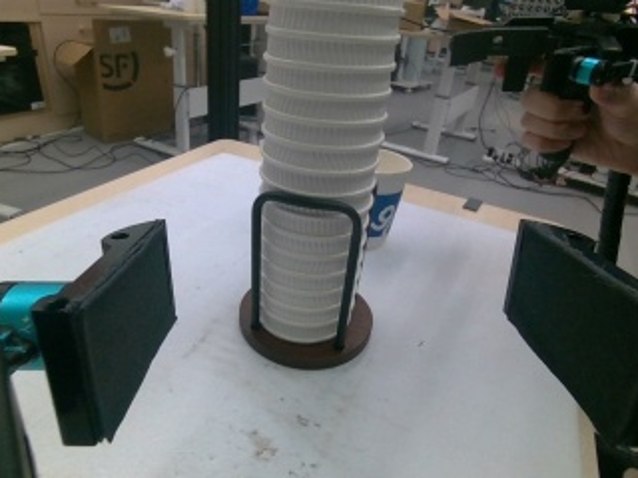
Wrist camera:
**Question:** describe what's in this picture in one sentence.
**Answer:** a tall stack of white ribbed cups stands in a holder with a dark frame on a white tabletop, with black gripper jaws on either side and a cluttered workspace behind.

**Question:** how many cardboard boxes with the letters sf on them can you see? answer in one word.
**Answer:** one

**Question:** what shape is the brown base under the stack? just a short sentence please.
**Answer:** the brown base is round, like a flat disc.

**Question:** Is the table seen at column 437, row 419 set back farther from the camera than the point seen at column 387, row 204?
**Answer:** No

